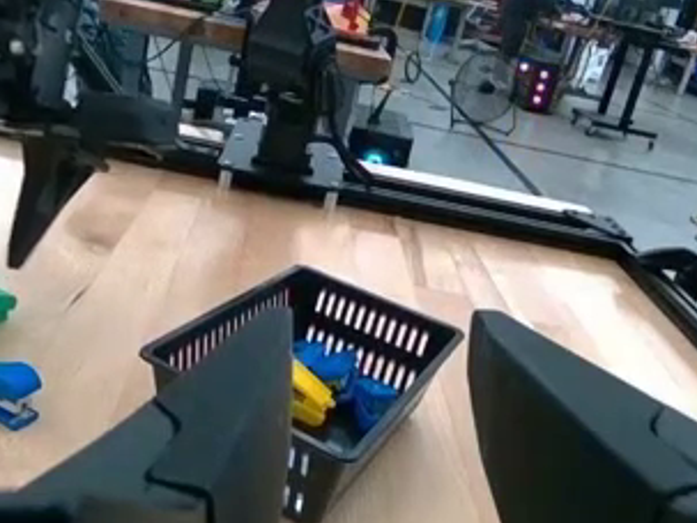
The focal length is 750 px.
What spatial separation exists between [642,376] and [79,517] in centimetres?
57.9

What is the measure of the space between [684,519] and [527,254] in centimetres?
71.2

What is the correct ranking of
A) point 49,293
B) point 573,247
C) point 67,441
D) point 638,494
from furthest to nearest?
point 573,247
point 49,293
point 67,441
point 638,494

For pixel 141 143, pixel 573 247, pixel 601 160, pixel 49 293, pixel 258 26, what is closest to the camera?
pixel 141 143

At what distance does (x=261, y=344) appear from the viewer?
0.297 feet

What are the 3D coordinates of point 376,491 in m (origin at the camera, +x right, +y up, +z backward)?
(0.013, -0.112, -0.374)

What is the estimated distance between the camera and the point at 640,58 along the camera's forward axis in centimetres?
471.5

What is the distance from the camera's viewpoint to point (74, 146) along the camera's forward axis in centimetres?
40.0

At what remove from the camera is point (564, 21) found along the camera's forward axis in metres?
4.59

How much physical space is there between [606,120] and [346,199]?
462.1cm

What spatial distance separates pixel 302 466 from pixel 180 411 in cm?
26.3

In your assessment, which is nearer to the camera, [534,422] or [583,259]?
[534,422]

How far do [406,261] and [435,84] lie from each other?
3982mm

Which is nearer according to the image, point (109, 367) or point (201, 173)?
point (109, 367)

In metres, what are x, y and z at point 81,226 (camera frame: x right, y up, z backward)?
(-0.208, 0.027, -0.573)

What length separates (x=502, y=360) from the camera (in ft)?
0.30

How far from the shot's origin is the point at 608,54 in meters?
4.94

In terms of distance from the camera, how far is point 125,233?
579 mm

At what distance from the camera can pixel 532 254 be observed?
0.76 metres

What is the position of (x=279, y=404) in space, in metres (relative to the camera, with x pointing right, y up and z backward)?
(-0.008, -0.017, -0.088)

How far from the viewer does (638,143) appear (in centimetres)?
474.2

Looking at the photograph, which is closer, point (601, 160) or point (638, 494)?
point (638, 494)

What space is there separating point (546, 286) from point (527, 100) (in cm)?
432.4
